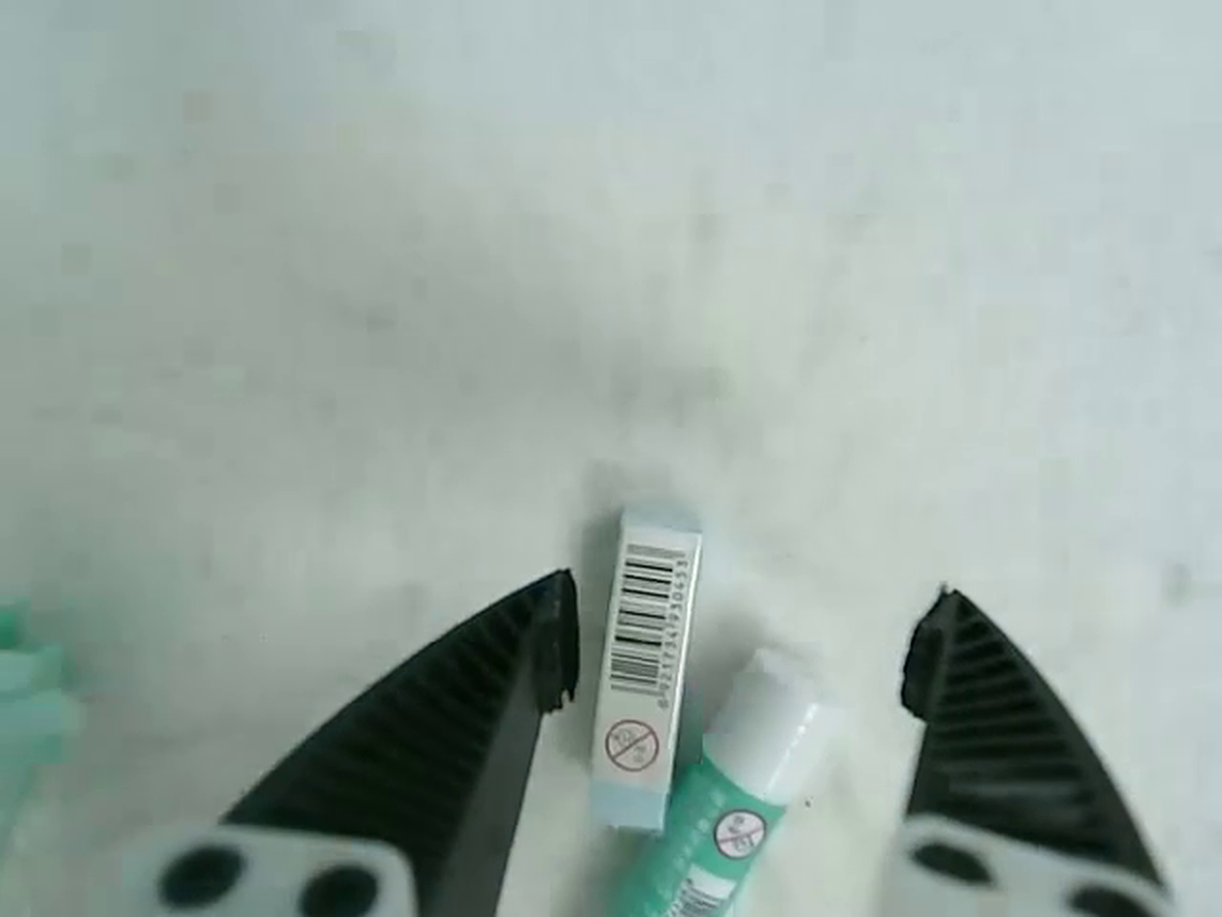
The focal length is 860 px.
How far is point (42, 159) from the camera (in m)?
0.17
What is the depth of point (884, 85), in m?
0.16
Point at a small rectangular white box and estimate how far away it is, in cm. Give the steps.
Location: (646, 671)
Edge pixels: (622, 830), (662, 524)
Apparent size = sqrt((662 - 622)^2 + (830 - 524)^2) = 309 px
Physical size ≈ 6.2 cm
Depth = focal length * physical size / apparent size = 860 * 6.2 / 309 = 17.3 cm
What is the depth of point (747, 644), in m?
0.18
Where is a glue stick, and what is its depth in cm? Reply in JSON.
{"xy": [730, 810], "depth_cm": 16.6}
